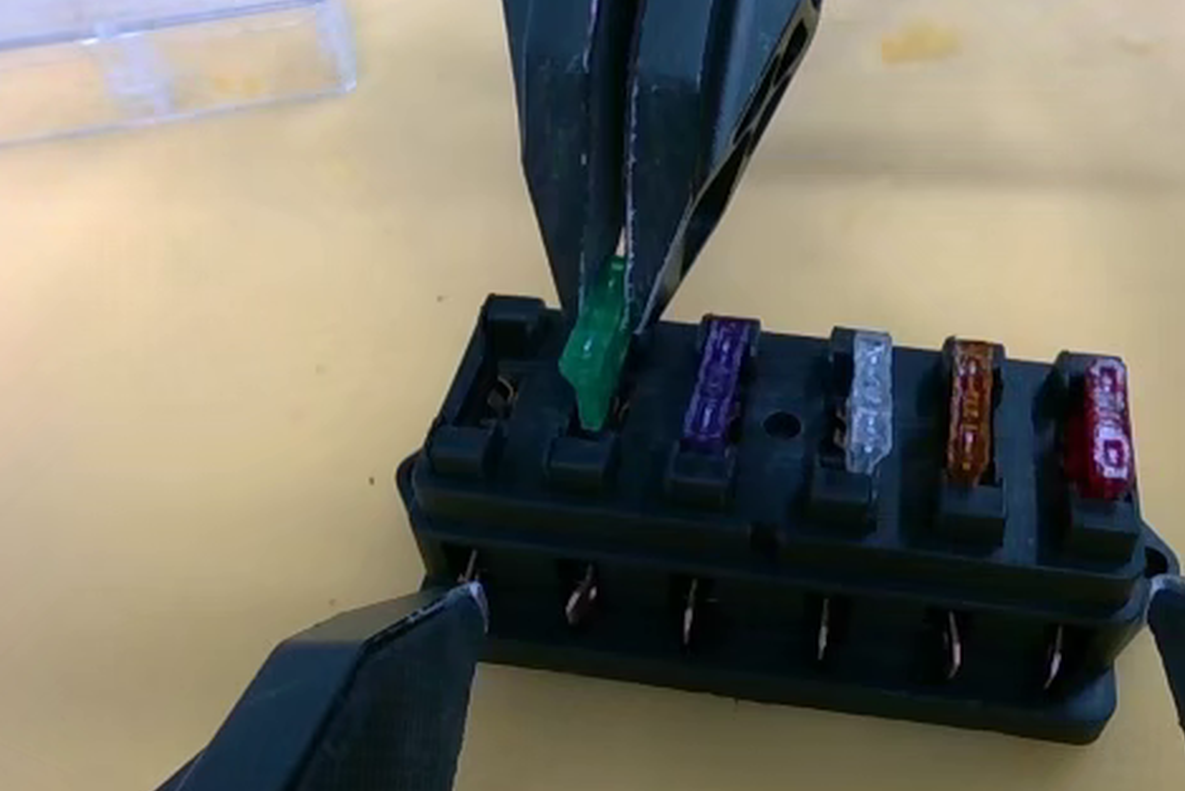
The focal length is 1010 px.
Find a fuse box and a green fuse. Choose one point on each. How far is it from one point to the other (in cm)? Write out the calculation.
Fuse box: pixel (847, 519), depth ≈ 12.0 cm
Green fuse: pixel (595, 355), depth ≈ 12.2 cm
Difference across the image ≈ 3.6 cm
Depth difference = 12.2 − 12.0 = 0.2 cm
Total distance = √(difference across the image² + depth difference²) = √(3.6² + 0.2²) = 3.6 cm
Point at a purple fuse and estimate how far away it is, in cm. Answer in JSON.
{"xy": [716, 398], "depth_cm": 12.4}
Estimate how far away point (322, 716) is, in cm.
6.8
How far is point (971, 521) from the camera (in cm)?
11.9
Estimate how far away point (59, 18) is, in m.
0.217
